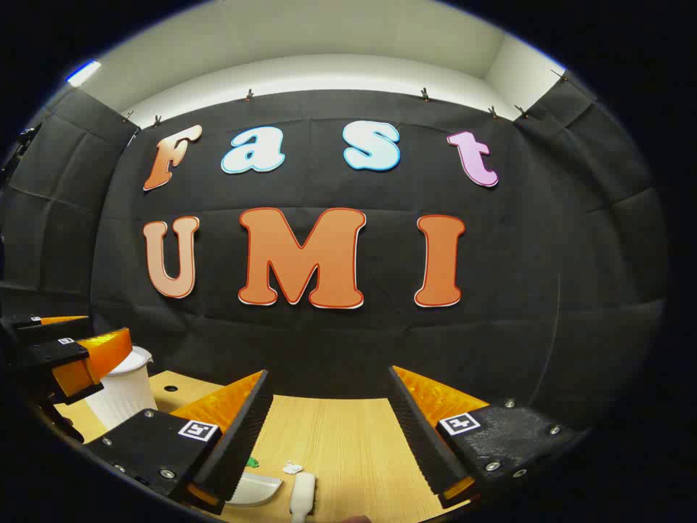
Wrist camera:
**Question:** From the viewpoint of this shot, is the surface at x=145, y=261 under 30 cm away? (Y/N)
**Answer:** N

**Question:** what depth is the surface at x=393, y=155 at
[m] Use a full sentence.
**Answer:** Measured from the camera, the surface at x=393, y=155 is 0.577 m away.

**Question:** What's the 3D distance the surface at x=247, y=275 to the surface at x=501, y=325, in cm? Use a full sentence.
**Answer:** The surface at x=247, y=275 and the surface at x=501, y=325 are 76.0 cm apart.

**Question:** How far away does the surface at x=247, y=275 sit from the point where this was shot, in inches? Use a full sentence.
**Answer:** From where the picture was taken, the surface at x=247, y=275 is about 21.6 in away.

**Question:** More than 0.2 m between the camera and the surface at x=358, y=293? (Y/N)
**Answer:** Y

